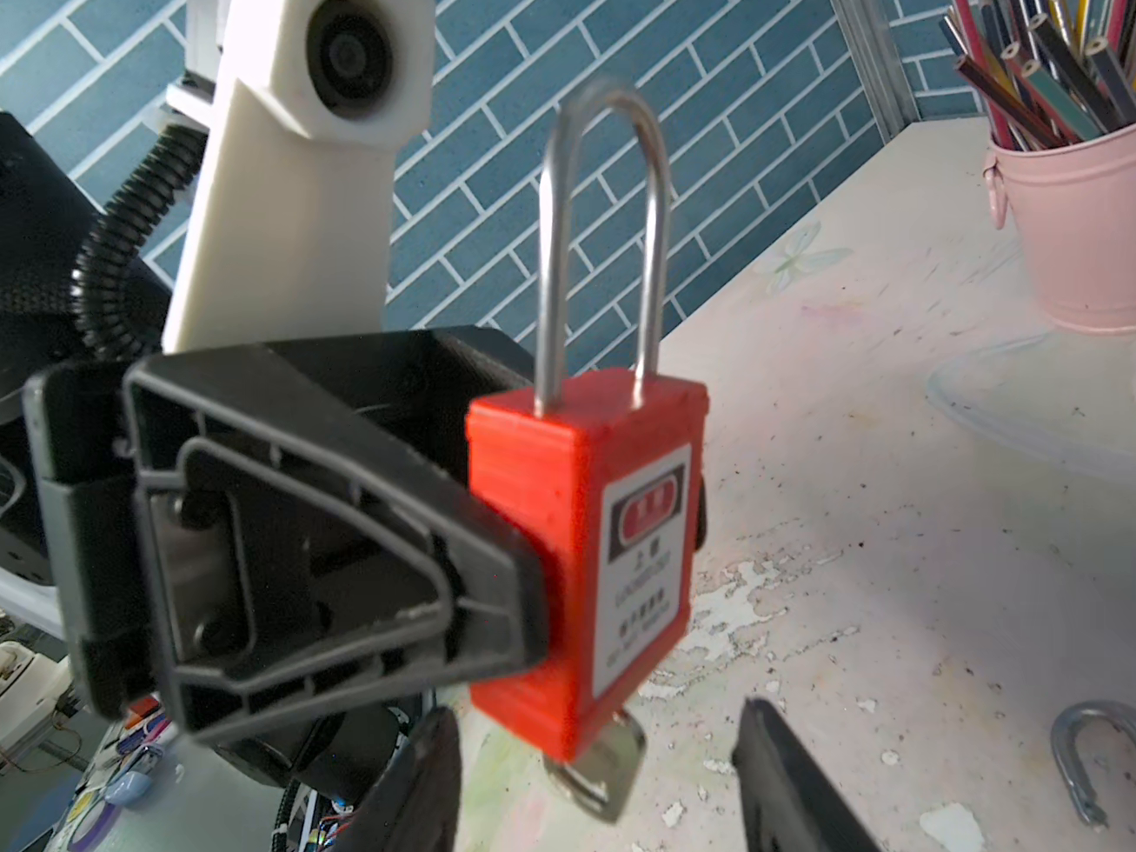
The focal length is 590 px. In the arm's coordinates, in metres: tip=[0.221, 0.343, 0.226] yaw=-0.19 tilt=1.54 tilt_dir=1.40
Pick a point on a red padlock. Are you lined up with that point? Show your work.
Red padlock: pixel (587, 565)
Going straight down, the gripper lands at: (583, 733)
Error right in the picture ≈ 0.020 m
Error up in the picture ≈ 0.000 m
Picture right, in the arm's axes = (cos(yaw), sin(yaw)) = (cos(-0.19), sin(-0.19)) = (0.982, -0.189)
Picture up, in the arm's axes = (-sin(yaw), cos(yaw)) = (0.189, 0.982)
Move = error right * picture right + error up * picture up = 0.020 * (0.982, -0.189) + 0.000 * (0.189, 0.982) = (0.020, -0.004) m
Goal = tip + move = (0.221, 0.343) + (0.020, -0.004) = (0.241, 0.339) m
Length of the move = sqrt(0.020^2 + (-0.004)^2) = 0.02040 m
Lined up (within 0.02 m)? 0.02040 >= 0.02, so no
